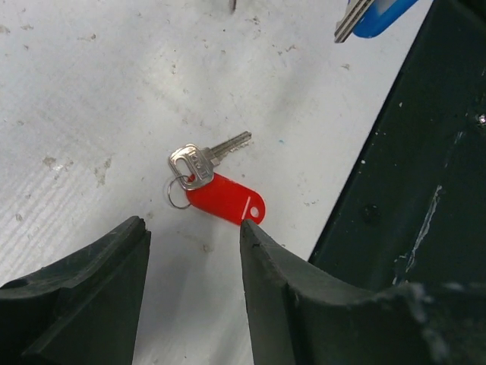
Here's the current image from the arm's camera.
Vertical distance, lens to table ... 17.5 cm
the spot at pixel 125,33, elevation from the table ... 0.0 cm
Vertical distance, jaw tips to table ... 2.9 cm
